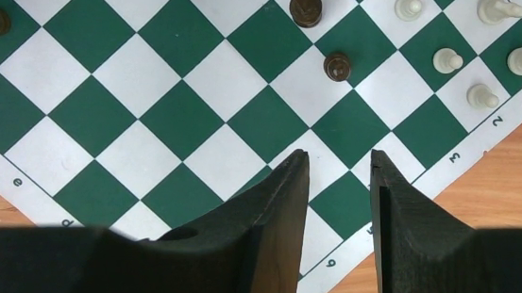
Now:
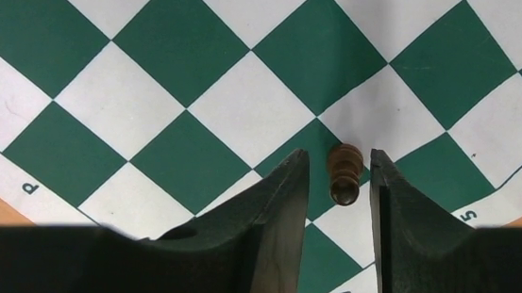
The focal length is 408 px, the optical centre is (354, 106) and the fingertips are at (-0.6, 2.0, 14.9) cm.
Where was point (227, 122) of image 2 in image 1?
[209, 170]
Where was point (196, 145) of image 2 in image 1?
[188, 187]
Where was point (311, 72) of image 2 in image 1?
[262, 135]
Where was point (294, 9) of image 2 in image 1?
[252, 98]
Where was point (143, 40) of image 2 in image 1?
[157, 119]
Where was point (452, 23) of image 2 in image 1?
[347, 103]
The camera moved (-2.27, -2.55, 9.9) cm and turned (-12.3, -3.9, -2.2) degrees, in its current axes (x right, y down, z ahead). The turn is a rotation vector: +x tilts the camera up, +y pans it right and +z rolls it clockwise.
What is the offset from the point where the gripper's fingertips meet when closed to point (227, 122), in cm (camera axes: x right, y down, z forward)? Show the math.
In image 1: (209, 170)
Lens distortion: small
With the camera's turn undone = (209, 170) rotated by (12.3, 3.9, 2.2) degrees = (240, 77)
Shift in y = 77 − 122 = -45 px
Pixels from centre = 77 − 106 = -29 px
Depth = (focal length × move down − pixels from centre × move ahead) ÷ shift = (408 × (-2.55) − (-29) × 9.9) ÷ (-45) = (-1040.4 − (-287.1)) ÷ (-45) = -753.3 ÷ (-45) = 16.7 cm
Right of the camera = (x − centre x) × depth ÷ focal length = (227 − 354) × 16.7 ÷ 408 = -5.2 cm
Down from the camera = (y − centre y) × depth ÷ focal length = (122 − 106) × 16.7 ÷ 408 = 0.7 cm
From the fingertips = (right, down, depth) − fingertips = (-5.2, 0.7, 16.7) − (-0.6, 2.0, 14.9) = (-4.6, -1.3, 1.8) cm
Between the fingers? no
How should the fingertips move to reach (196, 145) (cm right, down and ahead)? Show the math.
In image 1: (188, 187)
Lens distortion: small
With the camera's turn undone = (188, 187) rotated by (12.3, 3.9, 2.2) degrees = (221, 92)
Shift in y = 92 − 145 = -53 px
Pixels from centre = 92 − 106 = -14 px
Depth = (focal length × move down − pixels from centre × move ahead) ÷ shift = (408 × (-2.55) − (-14) × 9.9) ÷ (-53) = (-1040.4 − (-138.6)) ÷ (-53) = -901.8 ÷ (-53) = 17.0 cm
Right of the camera = (x − centre x) × depth ÷ focal length = (196 − 354) × 17.0 ÷ 408 = -6.6 cm
Down from the camera = (y − centre y) × depth ÷ focal length = (145 − 106) × 17.0 ÷ 408 = 1.6 cm
From the fingertips = (right, down, depth) − fingertips = (-6.6, 1.6, 17.0) − (-0.6, 2.0, 14.9) = (-6.0, -0.4, 2.1) cm
Between the fingers? no
